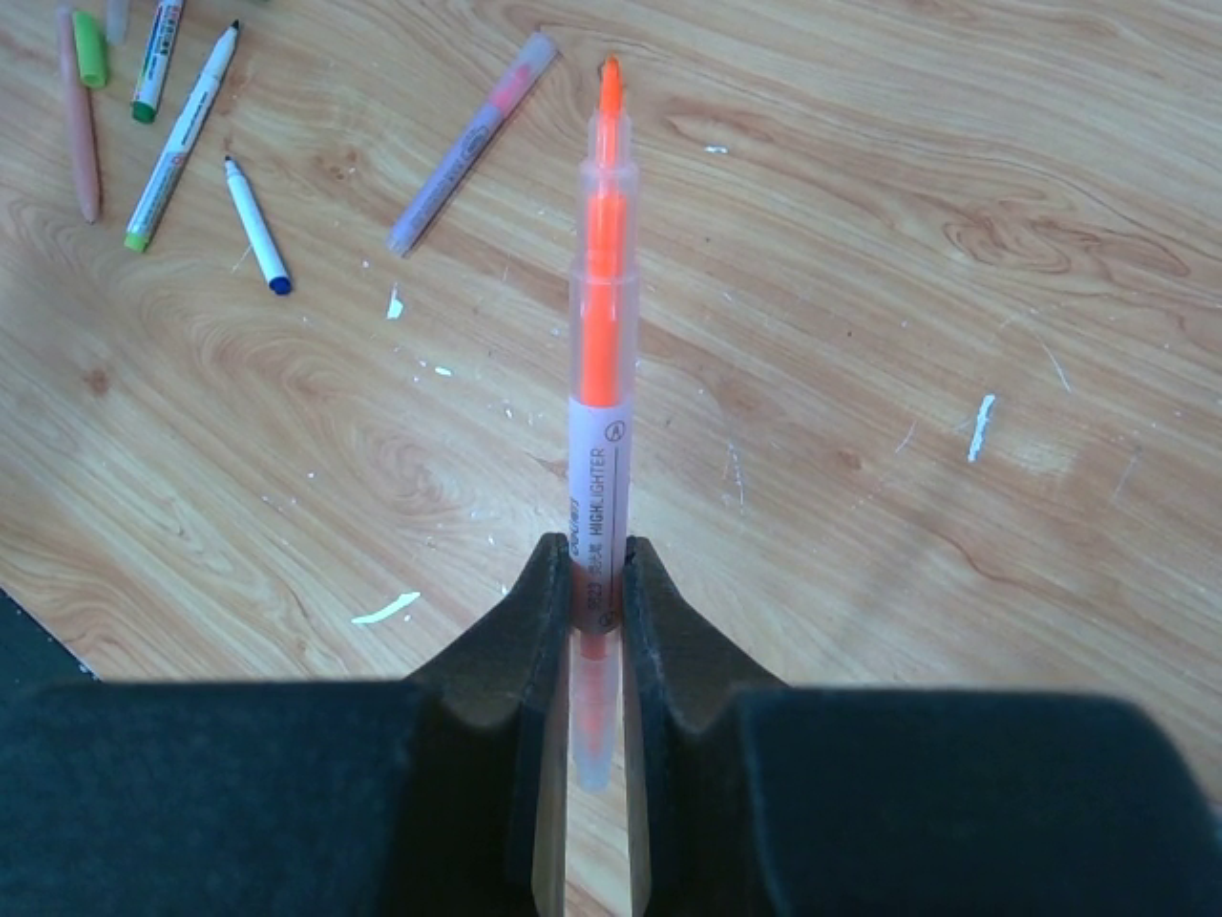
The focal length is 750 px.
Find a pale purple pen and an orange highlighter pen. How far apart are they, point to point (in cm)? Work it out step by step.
Pale purple pen: at (537, 52), depth ≈ 33.8 cm
Orange highlighter pen: at (604, 287), depth ≈ 10.0 cm
Gap across the image ≈ 16.4 cm
Depth gap = 33.8 - 10.0 = 23.8 cm
Distance = √(gap across the image² + depth gap²) = √(16.4² + 23.8²) = 28.9 cm
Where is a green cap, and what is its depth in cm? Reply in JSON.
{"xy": [90, 46], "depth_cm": 41.0}
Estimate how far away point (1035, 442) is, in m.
0.265
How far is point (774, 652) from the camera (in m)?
0.277
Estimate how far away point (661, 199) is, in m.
0.318
